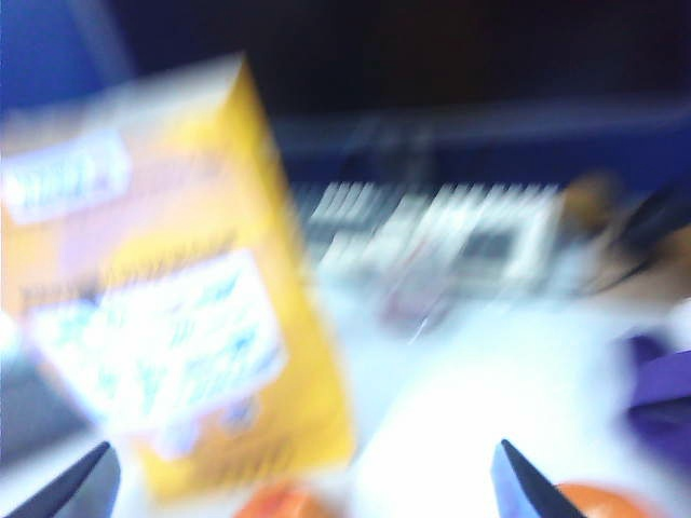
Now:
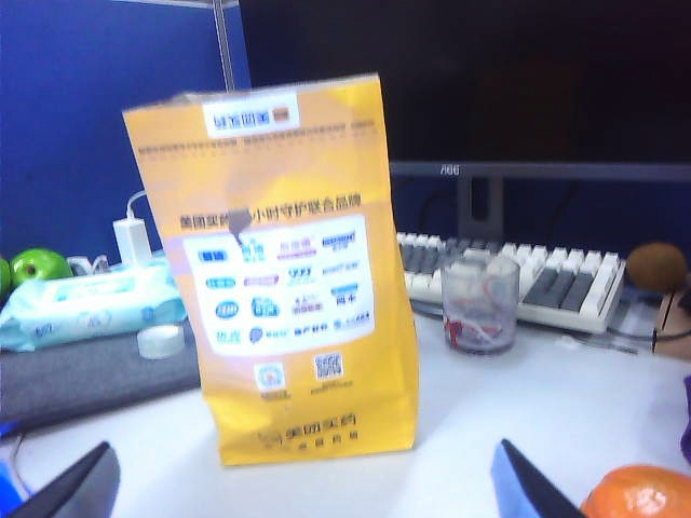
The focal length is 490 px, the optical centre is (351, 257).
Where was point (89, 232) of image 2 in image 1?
out of view
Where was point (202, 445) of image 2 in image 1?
[134, 488]
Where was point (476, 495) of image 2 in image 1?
[420, 504]
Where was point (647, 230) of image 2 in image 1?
[576, 163]
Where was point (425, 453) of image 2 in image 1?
[367, 461]
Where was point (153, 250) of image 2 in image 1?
hidden
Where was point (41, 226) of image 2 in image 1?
out of view
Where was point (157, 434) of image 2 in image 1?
hidden
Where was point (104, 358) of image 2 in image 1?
[18, 400]
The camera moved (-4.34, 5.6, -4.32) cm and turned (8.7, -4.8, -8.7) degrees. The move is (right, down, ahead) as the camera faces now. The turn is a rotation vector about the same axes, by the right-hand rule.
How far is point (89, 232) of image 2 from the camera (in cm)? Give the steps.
In image 1: out of view, so can't triangulate
Depth by eye: about 78.4 cm
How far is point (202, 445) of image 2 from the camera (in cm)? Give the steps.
In image 1: (134, 488)
Lens distortion: small
With the camera's turn undone = (134, 488) rotated by (-8.7, 4.8, 8.7) degrees = (127, 540)
Shift in y = 540 - 445 = 95 px
Pixels from centre = 540 - 257 = 283 px
Depth = (focal length * move down - pixels from centre * move ahead) / shift = (490 * 5.6 - 283 * (-4.32)) / 95 = (2744 - (-1222.56)) / 95 = 3966.56 / 95 = 41.8 cm
